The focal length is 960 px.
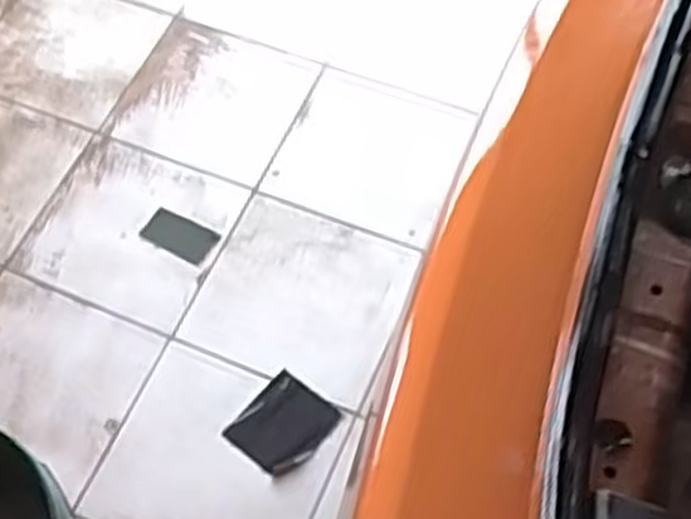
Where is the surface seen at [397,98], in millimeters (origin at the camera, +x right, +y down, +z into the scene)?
(82, -273, 1698)

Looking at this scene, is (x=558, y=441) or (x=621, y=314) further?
(x=621, y=314)

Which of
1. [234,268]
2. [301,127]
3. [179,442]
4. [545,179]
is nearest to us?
[545,179]

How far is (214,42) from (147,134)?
0.235m

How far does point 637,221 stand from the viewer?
0.718 m

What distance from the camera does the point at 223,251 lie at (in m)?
1.513

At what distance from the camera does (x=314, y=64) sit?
1.740m

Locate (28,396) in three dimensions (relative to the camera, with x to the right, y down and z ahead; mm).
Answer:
(-465, 200, 1358)

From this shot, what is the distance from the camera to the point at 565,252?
0.730m

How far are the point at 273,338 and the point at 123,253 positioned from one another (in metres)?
0.279

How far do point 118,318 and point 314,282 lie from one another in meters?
0.304

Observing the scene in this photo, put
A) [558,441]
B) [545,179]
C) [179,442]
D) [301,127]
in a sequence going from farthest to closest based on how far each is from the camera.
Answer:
[301,127], [179,442], [545,179], [558,441]

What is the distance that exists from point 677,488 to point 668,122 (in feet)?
0.926

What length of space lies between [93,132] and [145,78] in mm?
148

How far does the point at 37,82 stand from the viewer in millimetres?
1680

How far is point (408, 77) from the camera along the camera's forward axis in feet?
5.656

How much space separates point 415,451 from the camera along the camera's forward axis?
0.664 meters

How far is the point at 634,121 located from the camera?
76.1cm

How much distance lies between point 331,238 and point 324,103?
28.1 centimetres

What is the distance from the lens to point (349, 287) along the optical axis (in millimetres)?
1480

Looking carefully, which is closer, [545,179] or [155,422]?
[545,179]

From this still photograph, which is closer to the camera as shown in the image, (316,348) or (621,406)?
(621,406)

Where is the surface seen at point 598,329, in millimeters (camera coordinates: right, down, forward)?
(162, 47, 661)
